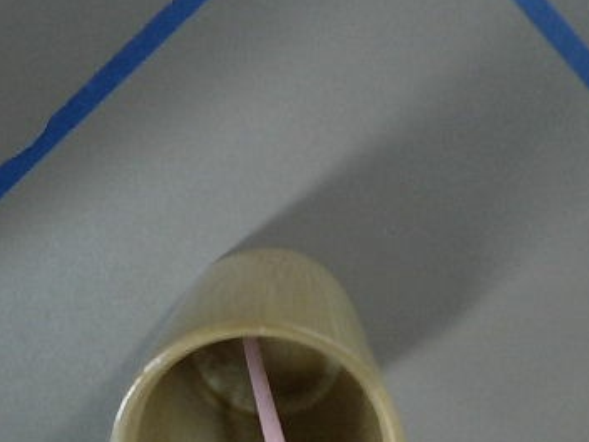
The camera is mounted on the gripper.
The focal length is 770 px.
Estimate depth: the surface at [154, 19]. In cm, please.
32.0
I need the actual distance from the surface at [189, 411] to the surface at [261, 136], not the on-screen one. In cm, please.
11.6
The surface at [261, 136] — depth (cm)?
32.7
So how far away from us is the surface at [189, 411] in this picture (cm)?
29.9
